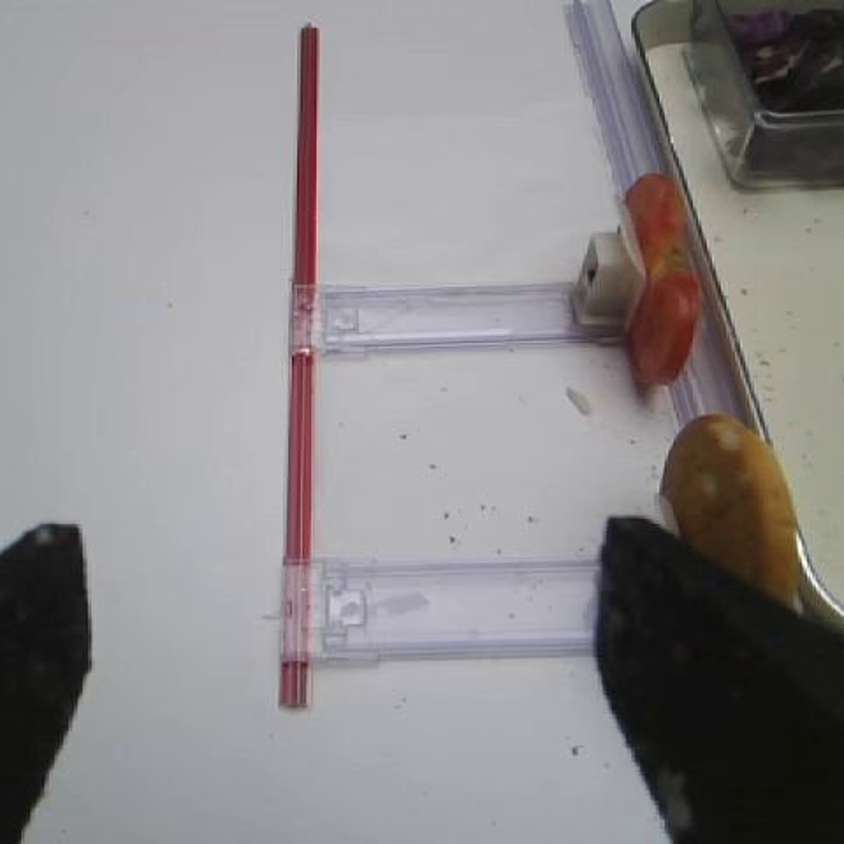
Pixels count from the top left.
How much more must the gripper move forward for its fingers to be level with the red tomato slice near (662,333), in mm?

Estimated 225 millimeters.

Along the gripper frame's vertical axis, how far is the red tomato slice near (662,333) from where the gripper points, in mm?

The gripper should go 38 millimeters down.

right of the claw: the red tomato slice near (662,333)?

Yep

